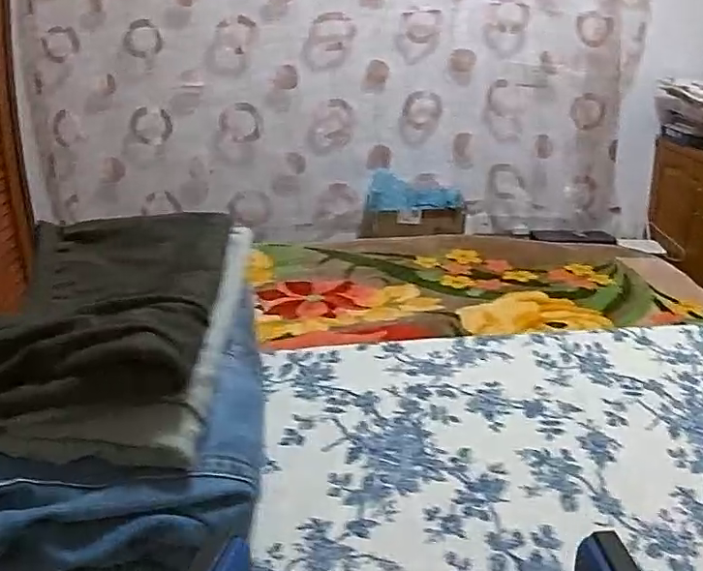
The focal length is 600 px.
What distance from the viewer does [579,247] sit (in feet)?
5.008

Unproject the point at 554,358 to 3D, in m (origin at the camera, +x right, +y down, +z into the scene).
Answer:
(0.165, 0.057, 0.462)

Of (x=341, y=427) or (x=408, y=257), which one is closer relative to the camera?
(x=341, y=427)

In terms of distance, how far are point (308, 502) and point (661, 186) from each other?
226.7cm

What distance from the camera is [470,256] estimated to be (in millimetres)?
1437

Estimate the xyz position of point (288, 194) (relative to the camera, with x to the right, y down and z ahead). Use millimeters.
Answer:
(-232, -336, 2151)

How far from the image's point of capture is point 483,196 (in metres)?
2.175

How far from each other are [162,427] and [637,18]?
2308mm

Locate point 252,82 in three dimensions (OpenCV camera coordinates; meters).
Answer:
(-0.353, -0.715, 1.985)

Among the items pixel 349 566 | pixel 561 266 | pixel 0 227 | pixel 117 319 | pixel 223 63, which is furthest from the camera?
pixel 223 63

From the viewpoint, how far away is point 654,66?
6.613 feet

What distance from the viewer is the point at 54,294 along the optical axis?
334mm

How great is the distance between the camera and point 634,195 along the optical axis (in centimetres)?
220.7

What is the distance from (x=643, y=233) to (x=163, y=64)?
197.2cm

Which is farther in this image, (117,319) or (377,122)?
(377,122)

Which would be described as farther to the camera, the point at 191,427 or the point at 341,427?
the point at 341,427

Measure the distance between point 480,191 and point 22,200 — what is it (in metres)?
1.569

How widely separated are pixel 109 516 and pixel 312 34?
197.4 cm

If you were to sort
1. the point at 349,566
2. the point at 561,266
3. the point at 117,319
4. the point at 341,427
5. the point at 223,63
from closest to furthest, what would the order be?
the point at 117,319
the point at 349,566
the point at 341,427
the point at 561,266
the point at 223,63

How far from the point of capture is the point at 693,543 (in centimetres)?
27.1

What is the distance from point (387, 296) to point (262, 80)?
44.04 inches

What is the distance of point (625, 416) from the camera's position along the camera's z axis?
0.385m

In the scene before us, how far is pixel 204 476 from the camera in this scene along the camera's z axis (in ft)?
0.818
